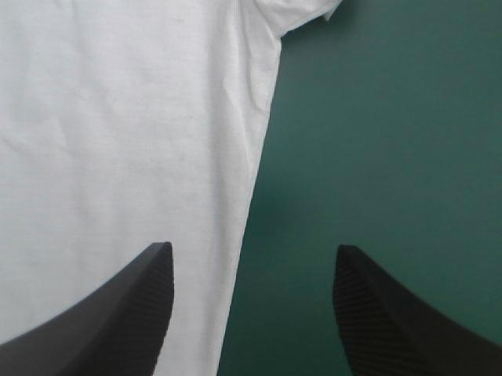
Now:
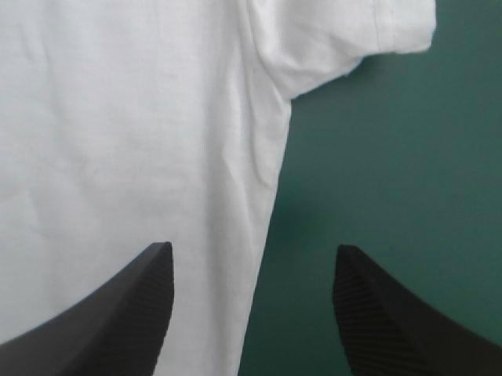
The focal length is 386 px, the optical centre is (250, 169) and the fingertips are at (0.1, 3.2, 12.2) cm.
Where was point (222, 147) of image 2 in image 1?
[223, 78]
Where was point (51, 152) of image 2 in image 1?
[76, 83]
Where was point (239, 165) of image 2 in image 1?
[237, 94]
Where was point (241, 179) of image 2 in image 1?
[239, 104]
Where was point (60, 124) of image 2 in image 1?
[83, 59]
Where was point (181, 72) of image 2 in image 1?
[187, 17]
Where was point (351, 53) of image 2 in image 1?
out of view
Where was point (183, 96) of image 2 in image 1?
[188, 38]
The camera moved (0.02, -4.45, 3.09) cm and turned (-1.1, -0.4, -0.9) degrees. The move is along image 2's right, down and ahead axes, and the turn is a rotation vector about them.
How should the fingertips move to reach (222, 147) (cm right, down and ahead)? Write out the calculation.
In image 1: (223, 78)
Lens distortion: small
Corrected for the turn = (223, 78) rotated by (1.1, 0.4, 0.9) degrees = (227, 70)
Shift in y = 70 - 147 = -77 px
Pixels from centre = 70 - 169 = -99 px
Depth = (focal length × move down - pixels from centre × move ahead) / shift = (386 × (-4.45) - (-99) × 3.09) / (-77) = (-1717.7 - (-305.91)) / (-77) = -1411.79 / (-77) = 18.3 cm
Right of the camera = (x - centre x) × depth / focal length = (222 - 250) × 18.3 / 386 = -1.3 cm
Down from the camera = (y - centre y) × depth / focal length = (147 - 169) × 18.3 / 386 = -1.0 cm
Offset = (right, down, depth) - fingertips = (-1.3, -1.0, 18.3) - (0.1, 3.2, 12.2) = (-1.4, -4.2, 6.1) cm
Is that point where the fingertips would close? no
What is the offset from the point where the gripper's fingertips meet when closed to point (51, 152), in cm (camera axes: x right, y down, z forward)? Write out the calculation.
In image 1: (76, 83)
Lens distortion: small
Corrected for the turn = (76, 83) rotated by (1.1, 0.4, 0.9) degrees = (80, 73)
Shift in y = 73 - 152 = -79 px
Pixels from centre = 73 - 169 = -96 px
Depth = (focal length × move down - pixels from centre × move ahead) / shift = (386 × (-4.45) - (-96) × 3.09) / (-79) = (-1717.7 - (-296.64)) / (-79) = -1421.06 / (-79) = 18.0 cm
Right of the camera = (x - centre x) × depth / focal length = (51 - 250) × 18.0 / 386 = -9.3 cm
Down from the camera = (y - centre y) × depth / focal length = (152 - 169) × 18.0 / 386 = -0.8 cm
Offset = (right, down, depth) - fingertips = (-9.3, -0.8, 18.0) - (0.1, 3.2, 12.2) = (-9.4, -4.0, 5.8) cm
Is that point where the fingertips would close? no
